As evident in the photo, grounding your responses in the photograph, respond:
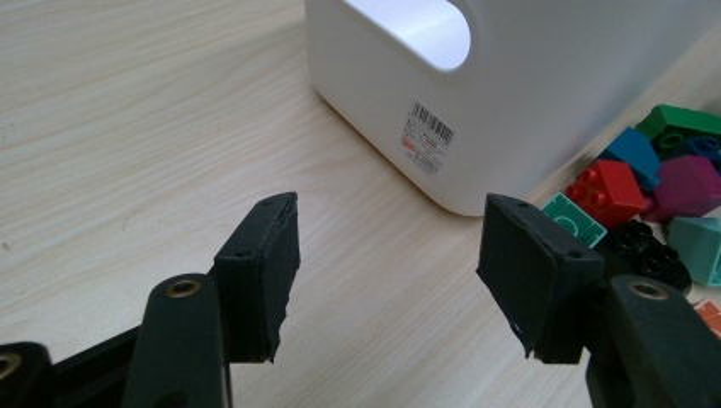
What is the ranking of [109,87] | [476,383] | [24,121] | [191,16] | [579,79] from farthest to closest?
[191,16] → [109,87] → [24,121] → [476,383] → [579,79]

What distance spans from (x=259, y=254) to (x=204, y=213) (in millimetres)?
143

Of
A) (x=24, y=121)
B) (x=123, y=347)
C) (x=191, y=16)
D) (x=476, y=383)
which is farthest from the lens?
(x=191, y=16)

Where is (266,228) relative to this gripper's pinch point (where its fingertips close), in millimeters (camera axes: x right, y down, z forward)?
(-31, -2, -30)

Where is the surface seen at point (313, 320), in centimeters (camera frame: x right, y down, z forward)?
(-2.2, 5.5, 17.6)

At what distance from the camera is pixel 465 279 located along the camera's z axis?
0.196 metres

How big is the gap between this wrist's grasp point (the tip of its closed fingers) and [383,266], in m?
0.085

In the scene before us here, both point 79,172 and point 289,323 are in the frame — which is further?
point 79,172

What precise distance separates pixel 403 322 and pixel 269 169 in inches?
4.61

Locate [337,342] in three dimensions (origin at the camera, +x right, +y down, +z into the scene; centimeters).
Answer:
(-1.1, 6.4, 17.1)

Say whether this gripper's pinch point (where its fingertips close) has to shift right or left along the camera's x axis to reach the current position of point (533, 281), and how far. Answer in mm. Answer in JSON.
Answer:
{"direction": "right", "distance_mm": 27}

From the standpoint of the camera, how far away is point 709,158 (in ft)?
0.739

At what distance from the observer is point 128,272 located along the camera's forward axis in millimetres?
179

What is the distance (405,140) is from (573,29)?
93 millimetres

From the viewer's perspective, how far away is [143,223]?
0.195m

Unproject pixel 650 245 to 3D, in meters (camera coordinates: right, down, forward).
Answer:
(0.155, 0.022, 0.196)

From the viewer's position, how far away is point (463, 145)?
167mm

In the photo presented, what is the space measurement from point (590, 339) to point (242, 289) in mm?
68

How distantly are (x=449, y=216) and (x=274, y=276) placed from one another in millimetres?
154

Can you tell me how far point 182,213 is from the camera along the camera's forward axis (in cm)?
20.0

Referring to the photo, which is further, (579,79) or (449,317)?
(449,317)

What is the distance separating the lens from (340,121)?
0.819 feet

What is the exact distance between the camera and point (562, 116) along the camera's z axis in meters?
0.147

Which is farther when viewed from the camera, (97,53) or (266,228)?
(97,53)

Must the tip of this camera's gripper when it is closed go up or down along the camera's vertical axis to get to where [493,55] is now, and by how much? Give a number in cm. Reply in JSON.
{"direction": "up", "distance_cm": 6.1}

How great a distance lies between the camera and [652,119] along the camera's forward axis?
25.1 cm

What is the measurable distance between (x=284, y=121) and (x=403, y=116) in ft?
0.307
